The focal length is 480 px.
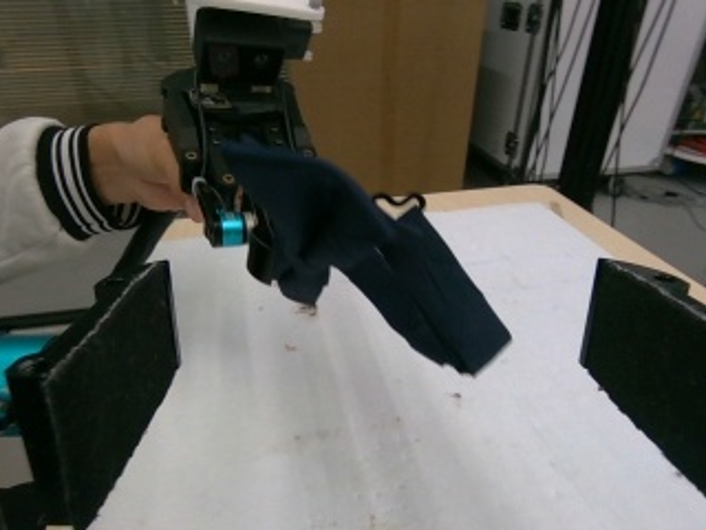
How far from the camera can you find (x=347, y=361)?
1.265ft

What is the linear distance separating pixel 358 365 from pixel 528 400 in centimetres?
12.7

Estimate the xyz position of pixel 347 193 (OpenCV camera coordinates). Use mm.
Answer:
(-1, -17, 111)

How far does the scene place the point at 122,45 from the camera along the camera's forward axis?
2.179 meters

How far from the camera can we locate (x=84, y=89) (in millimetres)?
2208

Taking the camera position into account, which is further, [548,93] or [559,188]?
[559,188]

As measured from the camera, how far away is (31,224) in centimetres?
30.7

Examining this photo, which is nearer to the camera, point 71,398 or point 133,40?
point 71,398

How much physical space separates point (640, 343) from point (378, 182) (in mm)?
2027

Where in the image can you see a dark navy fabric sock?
[380, 266]

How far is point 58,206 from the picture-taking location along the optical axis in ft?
1.008

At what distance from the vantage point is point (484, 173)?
2449 millimetres

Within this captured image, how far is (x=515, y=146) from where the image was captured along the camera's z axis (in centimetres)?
223.8

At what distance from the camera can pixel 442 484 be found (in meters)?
0.292

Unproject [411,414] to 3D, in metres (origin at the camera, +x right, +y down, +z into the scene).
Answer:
(0.041, 0.105, 0.340)

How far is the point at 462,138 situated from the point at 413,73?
0.365 m

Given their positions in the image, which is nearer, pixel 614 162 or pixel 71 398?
pixel 71 398

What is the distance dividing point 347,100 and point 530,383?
1680 millimetres
